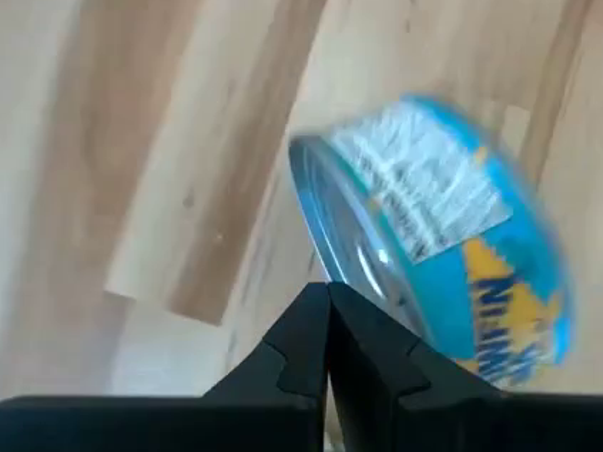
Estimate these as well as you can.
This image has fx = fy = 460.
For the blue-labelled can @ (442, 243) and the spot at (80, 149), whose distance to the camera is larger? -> the spot at (80, 149)
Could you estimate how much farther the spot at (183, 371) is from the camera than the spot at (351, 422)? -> 7.9 cm
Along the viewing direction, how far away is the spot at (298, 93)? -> 16.5 cm
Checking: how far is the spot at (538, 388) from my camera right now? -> 17.2 cm
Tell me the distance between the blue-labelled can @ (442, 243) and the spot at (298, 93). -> 8.4 cm
